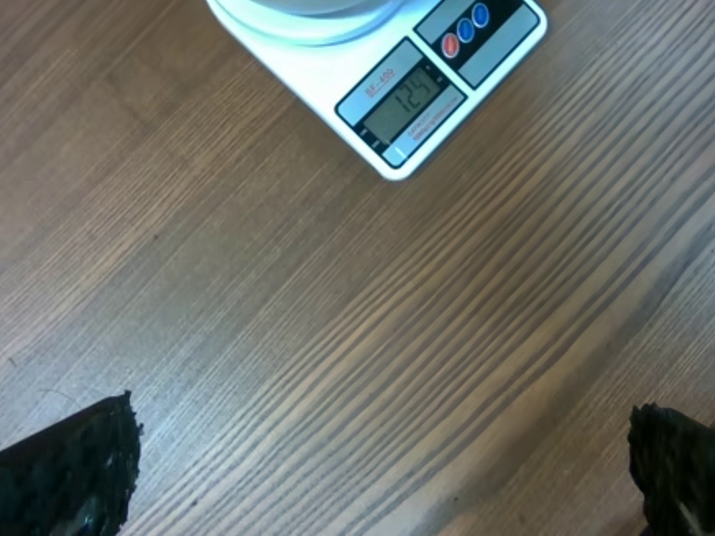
am I lined up on the scale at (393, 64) to within 0.5 in
Reply YES or NO.
Answer: NO
How far forward, along the gripper's axis, is the scale from the tips of the jaws?
Answer: 10.9 in
